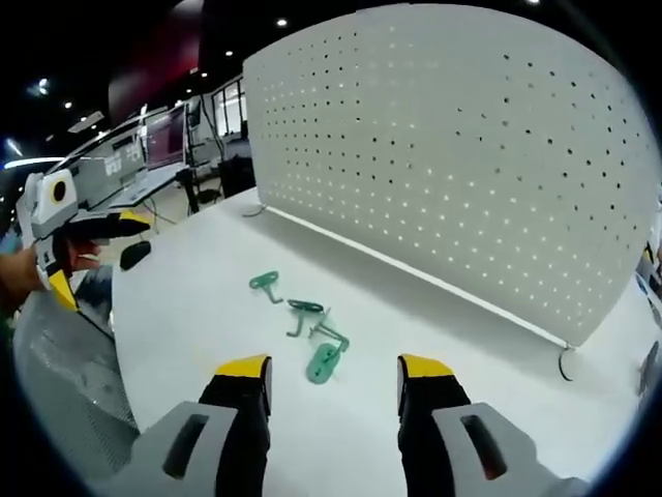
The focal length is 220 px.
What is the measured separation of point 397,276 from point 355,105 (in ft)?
0.80

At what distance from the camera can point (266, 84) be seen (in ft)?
0.98

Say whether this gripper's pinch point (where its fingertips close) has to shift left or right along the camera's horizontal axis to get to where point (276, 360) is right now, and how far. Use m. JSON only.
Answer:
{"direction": "left", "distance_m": 0.073}

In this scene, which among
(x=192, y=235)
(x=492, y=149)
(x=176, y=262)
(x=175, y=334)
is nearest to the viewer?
(x=492, y=149)

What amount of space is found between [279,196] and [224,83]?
21.548 feet

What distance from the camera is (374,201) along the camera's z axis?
296mm

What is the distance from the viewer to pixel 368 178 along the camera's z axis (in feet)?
0.93

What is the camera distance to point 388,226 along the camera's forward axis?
30.1 cm

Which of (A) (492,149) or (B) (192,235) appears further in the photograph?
(B) (192,235)

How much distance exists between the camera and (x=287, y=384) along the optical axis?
187 mm

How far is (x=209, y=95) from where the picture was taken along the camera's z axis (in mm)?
4375

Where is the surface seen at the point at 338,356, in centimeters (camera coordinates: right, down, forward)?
(0.4, 10.4, 21.0)

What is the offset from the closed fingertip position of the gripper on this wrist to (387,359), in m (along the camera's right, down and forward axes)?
(0.044, 0.053, 0.079)

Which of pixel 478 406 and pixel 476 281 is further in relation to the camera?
pixel 476 281

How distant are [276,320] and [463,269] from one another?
24.7 cm

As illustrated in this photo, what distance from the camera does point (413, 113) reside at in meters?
0.19

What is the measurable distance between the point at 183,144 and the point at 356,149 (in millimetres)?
642

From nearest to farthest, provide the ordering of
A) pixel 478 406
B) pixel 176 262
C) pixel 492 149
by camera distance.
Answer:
pixel 478 406
pixel 492 149
pixel 176 262

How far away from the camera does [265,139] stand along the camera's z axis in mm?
381

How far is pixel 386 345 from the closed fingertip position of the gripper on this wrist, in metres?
0.11

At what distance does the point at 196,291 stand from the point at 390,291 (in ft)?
0.95

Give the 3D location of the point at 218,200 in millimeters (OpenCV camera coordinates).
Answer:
(-1665, -806, 2763)

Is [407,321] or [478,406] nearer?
[478,406]

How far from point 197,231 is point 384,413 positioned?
0.51 metres

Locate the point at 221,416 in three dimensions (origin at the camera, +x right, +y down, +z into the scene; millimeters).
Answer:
(-38, 54, 51)

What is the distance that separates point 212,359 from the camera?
0.20 metres

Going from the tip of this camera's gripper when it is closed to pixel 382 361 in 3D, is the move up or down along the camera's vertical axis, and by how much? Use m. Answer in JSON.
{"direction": "down", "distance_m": 0.054}
